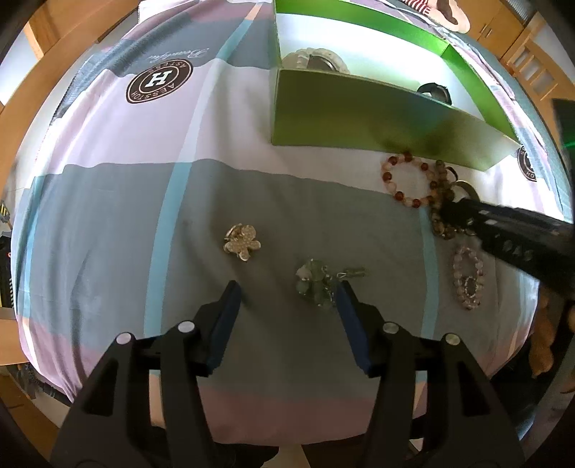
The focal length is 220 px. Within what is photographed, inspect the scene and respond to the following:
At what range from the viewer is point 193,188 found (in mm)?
146

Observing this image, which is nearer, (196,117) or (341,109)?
(341,109)

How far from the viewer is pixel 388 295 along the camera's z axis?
0.142 metres

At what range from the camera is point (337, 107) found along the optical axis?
124mm

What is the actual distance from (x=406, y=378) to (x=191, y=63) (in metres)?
0.307

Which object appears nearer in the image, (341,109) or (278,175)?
(341,109)

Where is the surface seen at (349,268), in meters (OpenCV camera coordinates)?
(0.042, 0.026, 0.144)

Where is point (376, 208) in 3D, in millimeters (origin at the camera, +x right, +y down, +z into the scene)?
(68, -16, 159)

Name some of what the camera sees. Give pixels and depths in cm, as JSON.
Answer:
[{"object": "green charm", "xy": [316, 284], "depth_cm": 13.9}, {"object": "flower brooch", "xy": [243, 242], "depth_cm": 13.4}, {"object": "sheet", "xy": [108, 216], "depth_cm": 13.2}]

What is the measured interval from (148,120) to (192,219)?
0.116 meters

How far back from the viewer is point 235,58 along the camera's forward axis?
7.46 inches

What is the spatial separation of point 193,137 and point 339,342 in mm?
186

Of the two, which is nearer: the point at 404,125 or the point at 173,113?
the point at 404,125

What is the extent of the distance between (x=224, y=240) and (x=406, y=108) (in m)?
0.152

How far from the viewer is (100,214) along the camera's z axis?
0.131m

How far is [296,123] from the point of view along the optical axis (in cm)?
13.9

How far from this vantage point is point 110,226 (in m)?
0.130

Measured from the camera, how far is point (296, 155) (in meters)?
0.162
